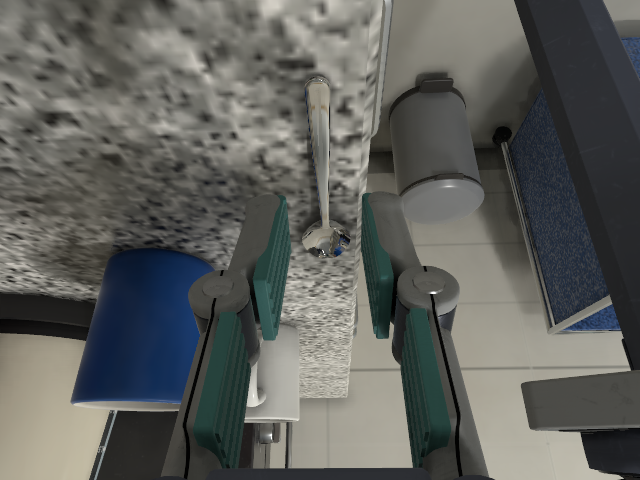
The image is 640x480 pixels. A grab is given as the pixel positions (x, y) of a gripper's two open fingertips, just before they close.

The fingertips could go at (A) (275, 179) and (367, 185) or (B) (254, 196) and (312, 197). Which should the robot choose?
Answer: A

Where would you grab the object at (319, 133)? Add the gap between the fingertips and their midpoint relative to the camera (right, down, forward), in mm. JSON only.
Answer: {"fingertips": [[291, 181], [352, 182]], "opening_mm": 30, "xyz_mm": [1, -28, 202]}

